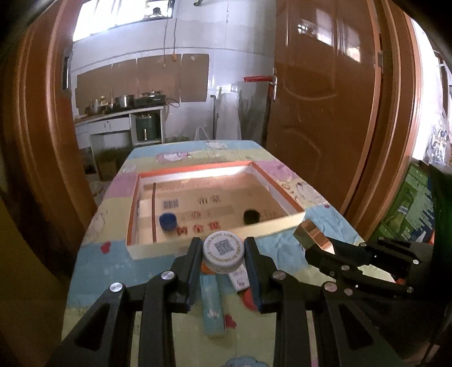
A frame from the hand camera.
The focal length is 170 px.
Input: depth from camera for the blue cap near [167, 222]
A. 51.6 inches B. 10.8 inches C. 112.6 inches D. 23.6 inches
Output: B.
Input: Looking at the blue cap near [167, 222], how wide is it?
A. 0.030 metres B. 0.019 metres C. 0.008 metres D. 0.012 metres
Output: A.
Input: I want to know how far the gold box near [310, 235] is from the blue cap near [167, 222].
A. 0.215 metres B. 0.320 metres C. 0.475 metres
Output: A.
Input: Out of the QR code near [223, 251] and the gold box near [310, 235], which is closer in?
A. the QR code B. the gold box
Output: A.
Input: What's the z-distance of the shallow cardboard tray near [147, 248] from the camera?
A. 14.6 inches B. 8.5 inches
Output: B.
